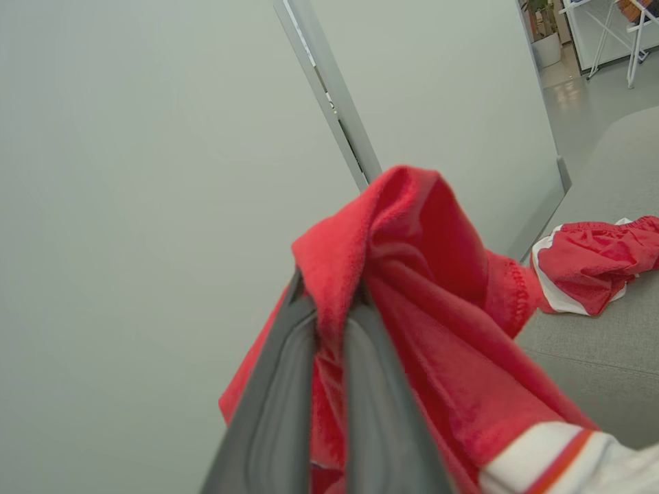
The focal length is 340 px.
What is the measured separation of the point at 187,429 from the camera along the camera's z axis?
50.1 cm

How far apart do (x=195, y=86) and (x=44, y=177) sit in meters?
0.239

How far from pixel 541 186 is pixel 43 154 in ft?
4.457

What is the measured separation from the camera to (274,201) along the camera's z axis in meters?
0.593

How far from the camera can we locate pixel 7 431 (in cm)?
36.8

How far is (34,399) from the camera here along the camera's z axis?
38.6 centimetres

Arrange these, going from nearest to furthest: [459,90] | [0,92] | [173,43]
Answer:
1. [0,92]
2. [173,43]
3. [459,90]

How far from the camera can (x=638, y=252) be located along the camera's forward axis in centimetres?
43.3

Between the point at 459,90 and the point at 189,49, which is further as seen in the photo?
the point at 459,90

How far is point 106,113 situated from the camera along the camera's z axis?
428mm

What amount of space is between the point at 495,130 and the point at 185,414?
108.0 cm

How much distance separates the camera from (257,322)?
0.573 m

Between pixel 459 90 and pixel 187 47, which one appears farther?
pixel 459 90

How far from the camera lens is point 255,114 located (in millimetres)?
563

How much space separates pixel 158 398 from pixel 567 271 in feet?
2.020

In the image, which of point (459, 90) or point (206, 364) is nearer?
point (206, 364)

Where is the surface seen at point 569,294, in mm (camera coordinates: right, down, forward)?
(338, 67, 476)

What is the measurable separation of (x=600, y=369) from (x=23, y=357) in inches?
28.14

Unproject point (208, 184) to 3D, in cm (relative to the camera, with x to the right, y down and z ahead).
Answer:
(-18.7, -9.7, 52.0)

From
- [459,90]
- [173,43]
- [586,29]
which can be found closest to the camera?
[173,43]

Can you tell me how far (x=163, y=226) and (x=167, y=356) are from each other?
0.194 meters

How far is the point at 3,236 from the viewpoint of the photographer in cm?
36.4

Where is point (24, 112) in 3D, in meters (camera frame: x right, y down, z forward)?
(-0.359, -0.160, 0.375)
